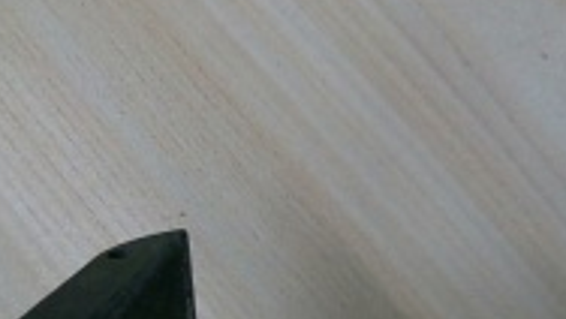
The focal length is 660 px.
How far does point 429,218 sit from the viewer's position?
0.13m

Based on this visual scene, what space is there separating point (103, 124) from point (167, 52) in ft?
0.07

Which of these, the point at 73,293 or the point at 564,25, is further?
the point at 564,25

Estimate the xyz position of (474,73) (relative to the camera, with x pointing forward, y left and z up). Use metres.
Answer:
(0.133, -0.040, 0.018)

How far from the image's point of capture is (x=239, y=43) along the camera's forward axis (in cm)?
14.4

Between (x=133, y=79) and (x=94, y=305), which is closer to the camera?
(x=94, y=305)

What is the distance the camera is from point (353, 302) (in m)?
0.13

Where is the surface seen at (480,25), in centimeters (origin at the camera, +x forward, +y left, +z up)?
(13.5, -4.1, 2.8)

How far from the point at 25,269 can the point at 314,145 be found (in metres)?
0.06

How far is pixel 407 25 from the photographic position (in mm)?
138

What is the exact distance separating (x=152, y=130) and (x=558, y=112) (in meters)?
0.08

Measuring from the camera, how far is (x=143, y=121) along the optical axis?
0.476 ft

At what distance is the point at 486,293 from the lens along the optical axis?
124 millimetres

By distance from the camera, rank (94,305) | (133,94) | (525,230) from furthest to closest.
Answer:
(133,94), (525,230), (94,305)

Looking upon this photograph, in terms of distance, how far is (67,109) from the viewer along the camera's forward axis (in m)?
0.15

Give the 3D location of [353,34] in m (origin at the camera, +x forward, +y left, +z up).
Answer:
(0.140, -0.015, 0.026)

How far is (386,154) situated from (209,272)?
43 millimetres

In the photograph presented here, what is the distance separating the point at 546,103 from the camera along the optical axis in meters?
0.13

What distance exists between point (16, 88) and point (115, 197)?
0.105ft

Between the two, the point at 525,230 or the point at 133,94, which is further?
the point at 133,94

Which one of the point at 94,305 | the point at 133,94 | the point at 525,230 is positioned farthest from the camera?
the point at 133,94

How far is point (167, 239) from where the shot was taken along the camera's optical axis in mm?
93

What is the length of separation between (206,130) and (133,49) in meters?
0.02
